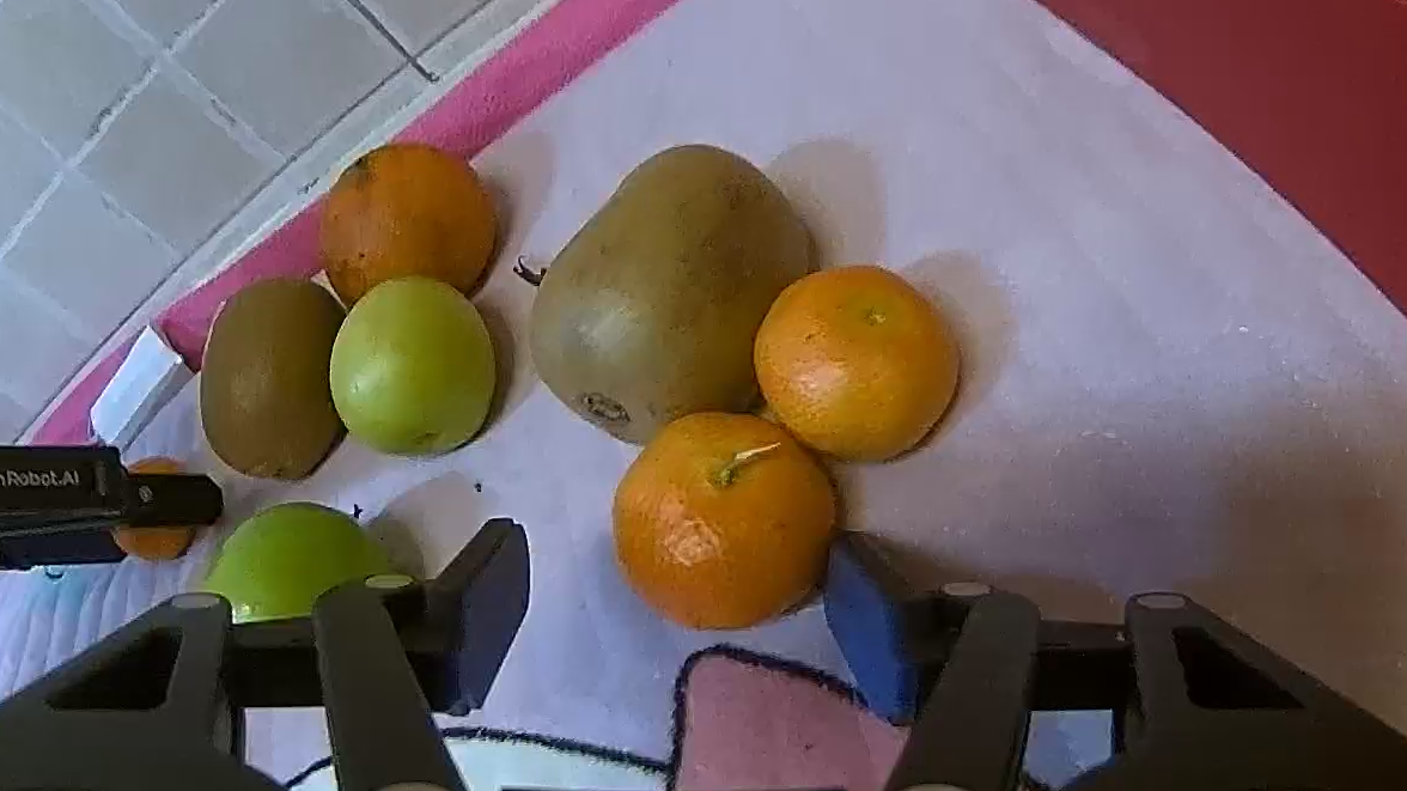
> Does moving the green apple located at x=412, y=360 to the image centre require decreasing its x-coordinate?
no
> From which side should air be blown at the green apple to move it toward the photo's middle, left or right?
left
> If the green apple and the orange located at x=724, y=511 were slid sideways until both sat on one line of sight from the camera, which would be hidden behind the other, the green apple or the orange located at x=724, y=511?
the green apple
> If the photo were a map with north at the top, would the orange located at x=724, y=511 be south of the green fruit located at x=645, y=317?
yes
